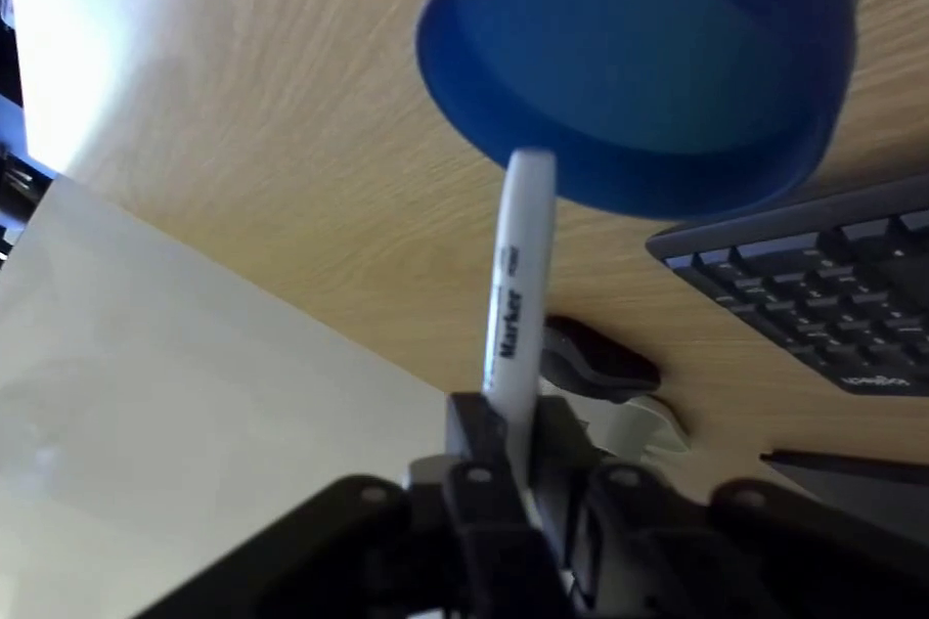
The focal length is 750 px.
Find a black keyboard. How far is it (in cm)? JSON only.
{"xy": [876, 275], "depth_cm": 27.1}
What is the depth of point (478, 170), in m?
0.373
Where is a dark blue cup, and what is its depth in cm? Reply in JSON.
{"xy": [671, 81], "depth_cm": 15.3}
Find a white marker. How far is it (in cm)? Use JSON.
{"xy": [526, 219], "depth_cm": 15.0}
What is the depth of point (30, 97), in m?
0.574
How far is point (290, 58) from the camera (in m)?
0.351
